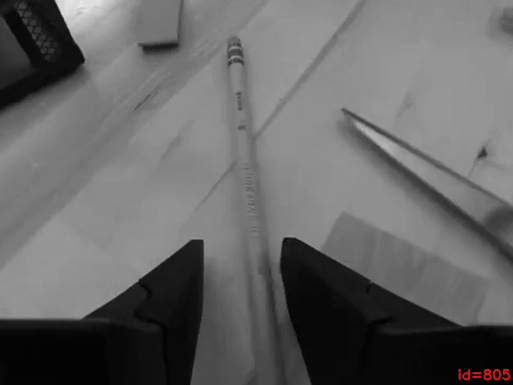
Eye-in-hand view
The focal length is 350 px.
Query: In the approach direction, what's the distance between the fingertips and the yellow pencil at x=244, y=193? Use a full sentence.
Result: Along where the gripper points, the separation between its tips and the yellow pencil at x=244, y=193 is 1.6 cm.
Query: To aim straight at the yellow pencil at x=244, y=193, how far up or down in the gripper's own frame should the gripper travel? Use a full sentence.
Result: Relative to where the jaws point in the wrist view, the yellow pencil at x=244, y=193 is 1.5 cm up.
